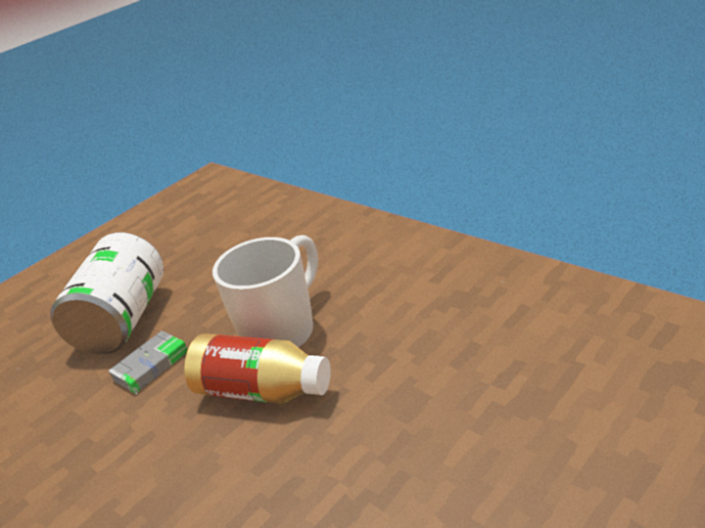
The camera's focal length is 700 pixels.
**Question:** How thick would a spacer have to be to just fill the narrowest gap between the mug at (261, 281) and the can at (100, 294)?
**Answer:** 9.6cm

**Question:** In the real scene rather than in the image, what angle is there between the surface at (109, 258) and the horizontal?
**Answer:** 16°

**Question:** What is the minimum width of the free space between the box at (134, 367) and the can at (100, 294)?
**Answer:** 1.7cm

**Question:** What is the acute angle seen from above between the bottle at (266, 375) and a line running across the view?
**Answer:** 18°

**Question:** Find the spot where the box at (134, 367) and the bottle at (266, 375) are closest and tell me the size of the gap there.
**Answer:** 4.5cm

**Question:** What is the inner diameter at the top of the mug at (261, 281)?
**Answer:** 7.1cm

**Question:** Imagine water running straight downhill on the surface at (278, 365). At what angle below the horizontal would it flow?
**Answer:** 42°

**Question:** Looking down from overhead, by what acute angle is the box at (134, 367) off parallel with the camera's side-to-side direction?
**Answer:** 51°

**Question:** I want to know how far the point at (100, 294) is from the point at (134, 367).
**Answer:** 7.3cm

